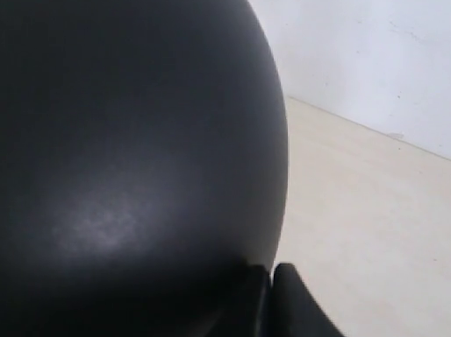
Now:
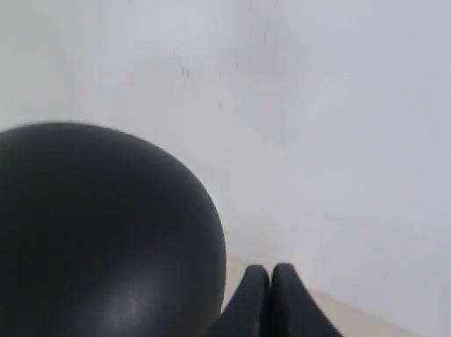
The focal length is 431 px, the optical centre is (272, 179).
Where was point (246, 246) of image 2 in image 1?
[301, 85]
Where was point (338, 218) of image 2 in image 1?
[435, 46]
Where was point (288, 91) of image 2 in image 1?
out of view
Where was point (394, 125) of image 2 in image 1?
out of view
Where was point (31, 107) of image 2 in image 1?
out of view
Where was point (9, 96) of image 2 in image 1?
out of view
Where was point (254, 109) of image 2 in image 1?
out of view
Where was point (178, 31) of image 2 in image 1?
out of view
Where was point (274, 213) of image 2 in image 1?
[341, 40]
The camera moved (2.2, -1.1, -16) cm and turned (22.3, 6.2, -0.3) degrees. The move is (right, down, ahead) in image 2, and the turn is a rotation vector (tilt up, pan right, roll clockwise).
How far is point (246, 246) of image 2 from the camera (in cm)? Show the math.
Match in image 1: (301, 85)
Lens distortion: small
Corrected for the turn = (301, 85) rotated by (-22.3, -6.2, 0.3) degrees = (254, 255)
Parallax in y = 255 − 246 = 9 px, too small to triangulate
Estimated depth ≈ 78.8 cm
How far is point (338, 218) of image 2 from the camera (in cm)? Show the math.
Match in image 1: (435, 46)
Lens distortion: small
Corrected for the turn = (435, 46) rotated by (-22.3, -6.2, 0.3) degrees = (378, 220)
Parallax in x = 378 − 338 = 40 px
Pixels from centre = 378 − 272 = 106 px
Depth = (focal length × move right − pixels from centre × move ahead) ÷ parallax = (431 × 2.2 − 106 × (-16)) ÷ 40 = (948.2 − (-1696)) ÷ 40 = 2644.2 ÷ 40 = 66.1 cm
